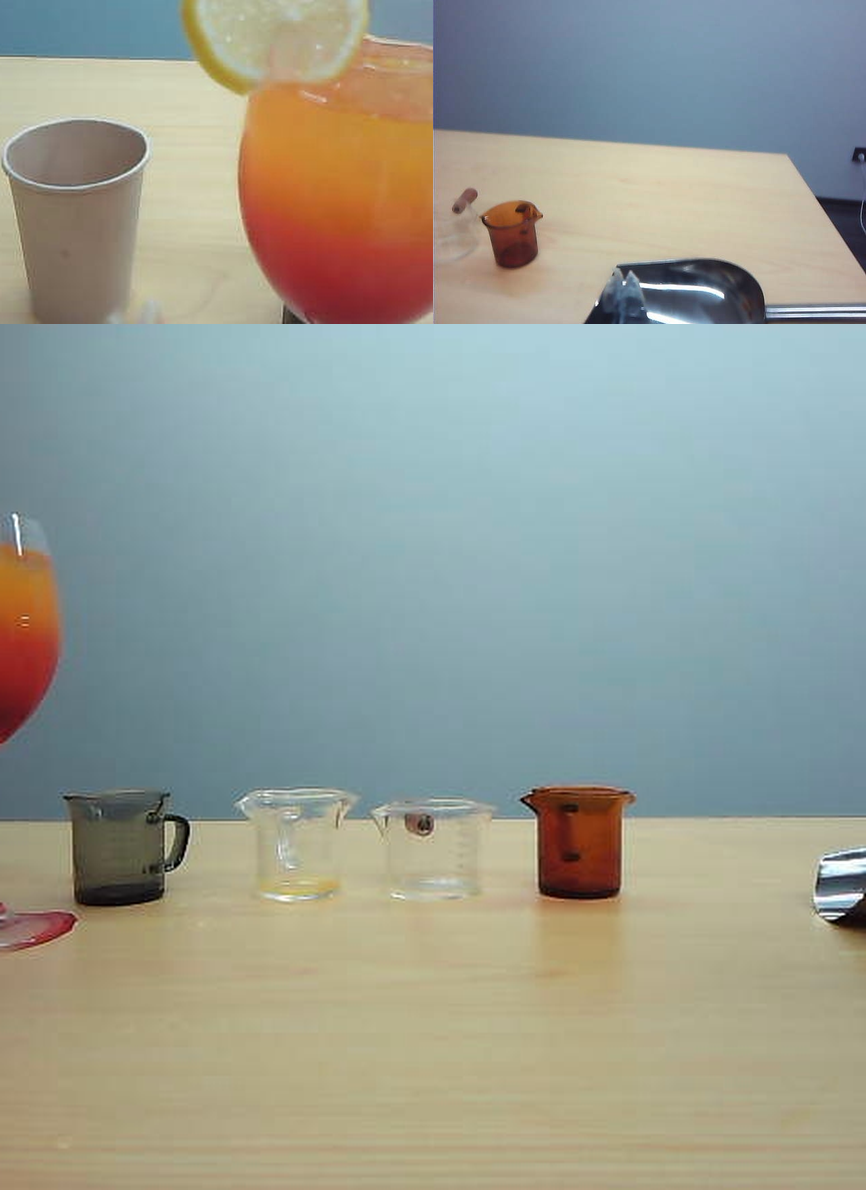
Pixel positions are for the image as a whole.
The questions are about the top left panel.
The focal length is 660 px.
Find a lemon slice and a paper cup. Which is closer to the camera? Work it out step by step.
Lemon slice: at (274, 3), depth: about 18.2 cm
Paper cup: at (76, 220), depth: about 31.3 cm
Comparison: 18.2 < 31.3
Closer: lemon slice
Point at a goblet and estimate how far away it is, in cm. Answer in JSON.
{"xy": [374, 193], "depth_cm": 17.0}
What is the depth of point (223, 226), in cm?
44.3
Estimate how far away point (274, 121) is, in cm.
18.5
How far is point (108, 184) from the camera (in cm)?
31.1
